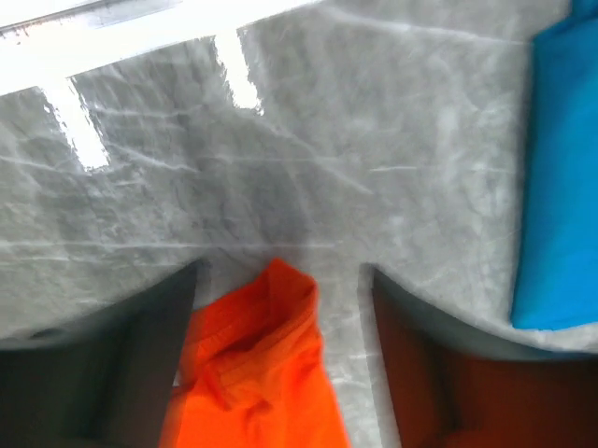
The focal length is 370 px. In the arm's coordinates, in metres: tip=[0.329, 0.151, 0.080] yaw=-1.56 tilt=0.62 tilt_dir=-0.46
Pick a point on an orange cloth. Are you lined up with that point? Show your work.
Orange cloth: pixel (258, 391)
Where the gripper would land, going straight down: (253, 220)
Gap right in the picture ≈ -0.008 m
Gap up in the picture ≈ -0.085 m
Picture right, in the arm's axes = (cos(yaw), sin(yaw)) = (cos(-1.56), sin(-1.56)) = (0.011, -1.000)
Picture up, in the arm's axes = (-sin(yaw), cos(yaw)) = (1.000, 0.011)
Move = gap right × picture right + gap up × picture up = -0.008 × (0.011, -1.000) + (-0.085) × (1.000, 0.011) = (-0.085, 0.007) m
New position = tip + move = (0.329, 0.151) + (-0.085, 0.007) = (0.244, 0.158) m
Distance to move = √((-0.085)² + 0.007²) = 0.085 m
Lined up (within 0.02 m)? 0.085 ≥ 0.02, so no
